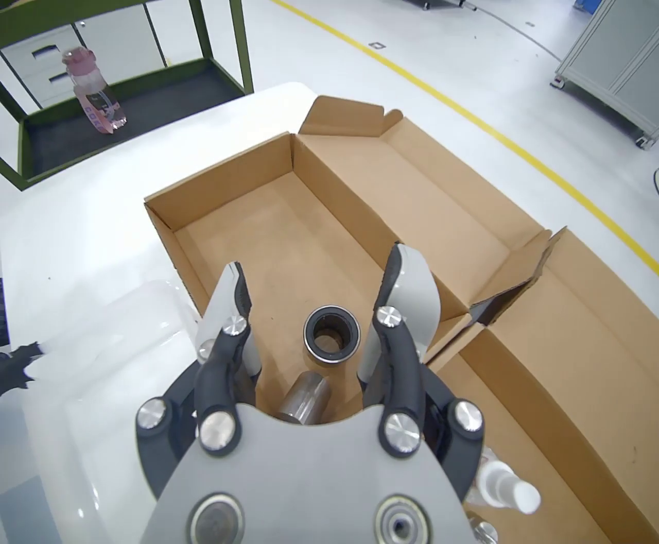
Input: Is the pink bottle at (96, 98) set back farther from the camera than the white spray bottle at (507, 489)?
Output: yes
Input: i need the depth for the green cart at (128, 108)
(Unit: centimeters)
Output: The estimated depth of the green cart at (128, 108) from the camera is 76.0 centimeters.
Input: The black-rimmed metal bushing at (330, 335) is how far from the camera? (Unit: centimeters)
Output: The black-rimmed metal bushing at (330, 335) lies at roughly 27.0 centimeters from the camera.
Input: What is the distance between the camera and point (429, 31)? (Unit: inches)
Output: From where the picture was taken, point (429, 31) is about 83.0 inches away.
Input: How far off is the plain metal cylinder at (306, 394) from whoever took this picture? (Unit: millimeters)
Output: Seen from the camera, the plain metal cylinder at (306, 394) lies at a depth of 222 millimeters.
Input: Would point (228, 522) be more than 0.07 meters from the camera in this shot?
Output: no
